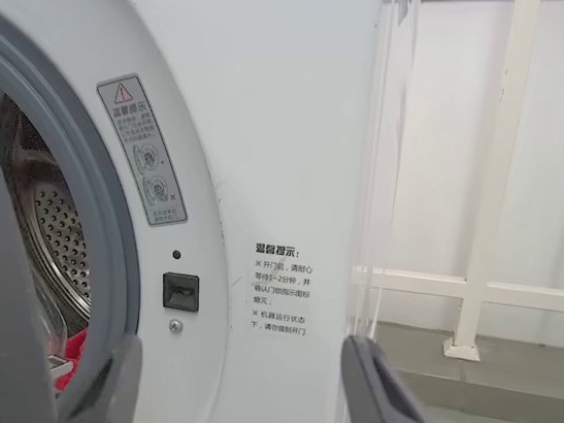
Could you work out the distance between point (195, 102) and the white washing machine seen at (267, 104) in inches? about 1.4in
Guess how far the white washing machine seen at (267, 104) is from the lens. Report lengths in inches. about 9.4in
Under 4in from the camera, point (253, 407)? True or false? false
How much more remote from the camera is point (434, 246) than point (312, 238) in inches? about 32.7in
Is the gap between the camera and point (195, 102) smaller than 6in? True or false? false
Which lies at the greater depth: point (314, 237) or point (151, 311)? point (151, 311)
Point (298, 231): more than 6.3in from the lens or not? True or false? true
